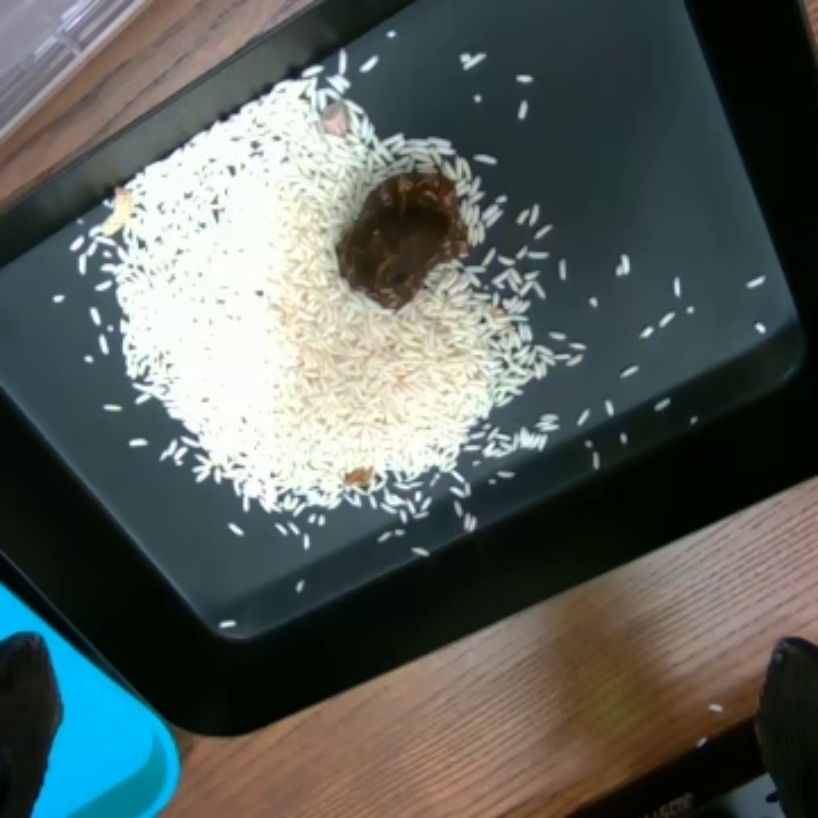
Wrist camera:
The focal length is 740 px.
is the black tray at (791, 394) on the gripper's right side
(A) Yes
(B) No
(A) Yes
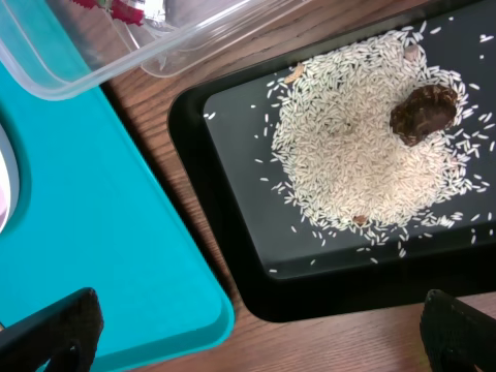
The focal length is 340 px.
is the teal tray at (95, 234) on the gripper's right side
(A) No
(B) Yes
(A) No
